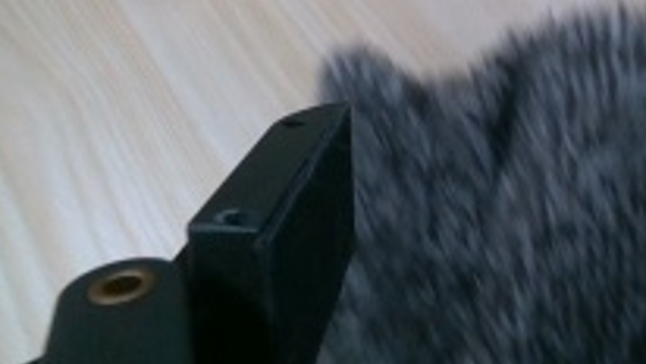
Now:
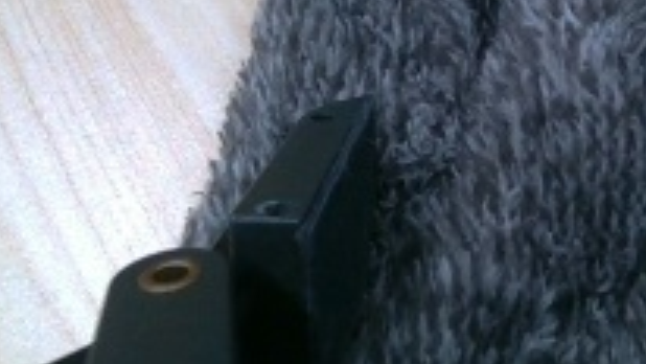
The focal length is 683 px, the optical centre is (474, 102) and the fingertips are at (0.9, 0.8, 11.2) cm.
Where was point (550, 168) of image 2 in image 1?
[555, 280]
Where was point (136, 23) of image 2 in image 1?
[203, 141]
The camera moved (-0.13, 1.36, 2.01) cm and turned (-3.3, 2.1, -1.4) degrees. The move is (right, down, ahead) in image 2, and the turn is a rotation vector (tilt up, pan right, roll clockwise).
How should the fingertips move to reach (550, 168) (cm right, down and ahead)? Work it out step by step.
Same point in image 1: (555, 280)
Lens distortion: small
Corrected for the turn = (555, 280) rotated by (3.3, -2.1, 1.4) degrees = (525, 240)
Disparity in y = 240 - 168 = 72 px
Pixels from centre = 240 - 102 = 138 px
Depth = (focal length * move down - pixels from centre * move ahead) / disparity = (683 * 1.36 - 138 * 2.01) / 72 = (928.88 - 277.38) / 72 = 651.5 / 72 = 9.0 cm
Right of the camera = (x - centre x) * depth / focal length = (550 - 474) * 9.0 / 683 = 1.0 cm
Down from the camera = (y - centre y) * depth / focal length = (168 - 102) * 9.0 / 683 = 0.9 cm
From the fingertips = (right, down, depth) - fingertips = (1.0, 0.9, 9.0) - (0.9, 0.8, 11.2) = (0.1, 0.1, -2.2) cm
If I closed now, would that point be between the fingertips? yes
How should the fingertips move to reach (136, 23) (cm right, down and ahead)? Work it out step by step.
Same point in image 1: (203, 141)
Lens distortion: small
Corrected for the turn = (203, 141) rotated by (3.3, -2.1, 1.4) degrees = (174, 95)
Disparity in y = 95 - 23 = 72 px
Pixels from centre = 95 - 102 = -7 px
Depth = (focal length * move down - pixels from centre * move ahead) / disparity = (683 * 1.36 - (-7) * 2.01) / 72 = (928.88 - (-14.07)) / 72 = 942.95 / 72 = 13.1 cm
Right of the camera = (x - centre x) * depth / focal length = (136 - 474) * 13.1 / 683 = -6.5 cm
Down from the camera = (y - centre y) * depth / focal length = (23 - 102) * 13.1 / 683 = -1.5 cm
From the fingertips = (right, down, depth) - fingertips = (-6.5, -1.5, 13.1) - (0.9, 0.8, 11.2) = (-7.4, -2.3, 1.9) cm
If I closed now, would that point be between the fingertips? no
